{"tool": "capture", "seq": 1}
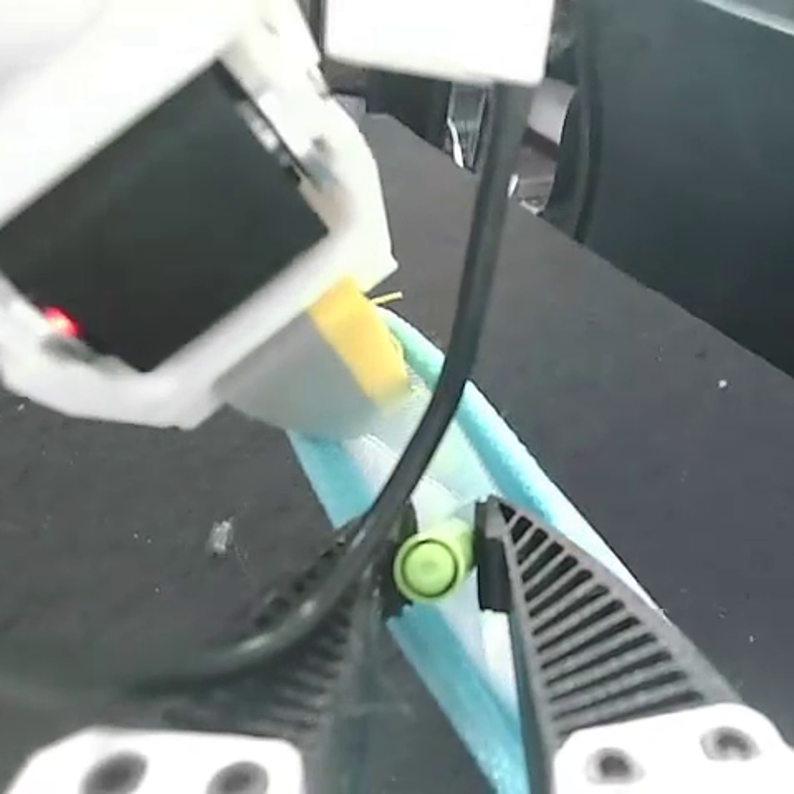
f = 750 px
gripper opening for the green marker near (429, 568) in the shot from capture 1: 0.6 inches.
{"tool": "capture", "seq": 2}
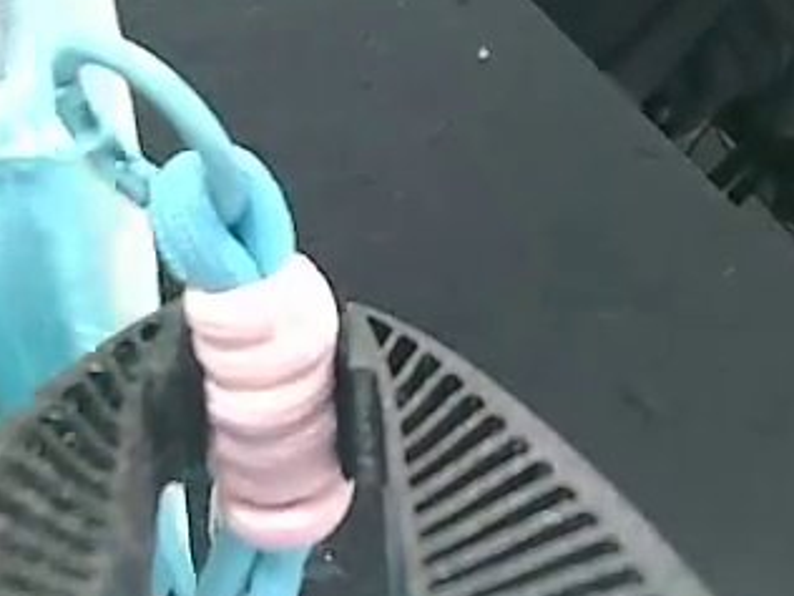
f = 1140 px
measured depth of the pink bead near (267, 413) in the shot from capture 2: 4.8 inches.
